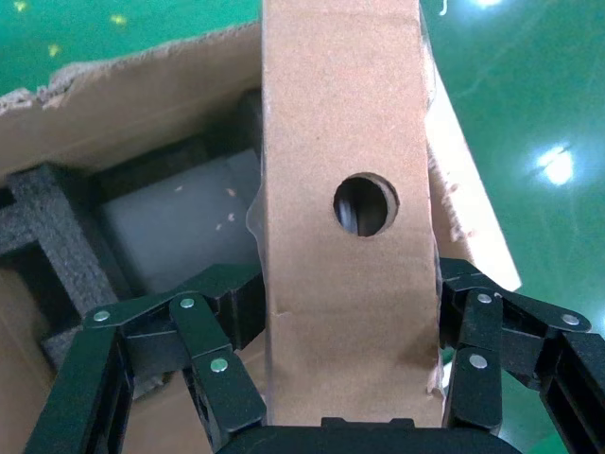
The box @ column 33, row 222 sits 41.1 centimetres from the camera.
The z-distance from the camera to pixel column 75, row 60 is 51.7 centimetres.
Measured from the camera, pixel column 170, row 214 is 55.3 centimetres away.
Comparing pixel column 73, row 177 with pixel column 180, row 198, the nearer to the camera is pixel column 73, row 177.
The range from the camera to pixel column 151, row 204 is 54.7 centimetres.
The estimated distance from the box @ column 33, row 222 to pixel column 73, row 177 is 7.9 centimetres.
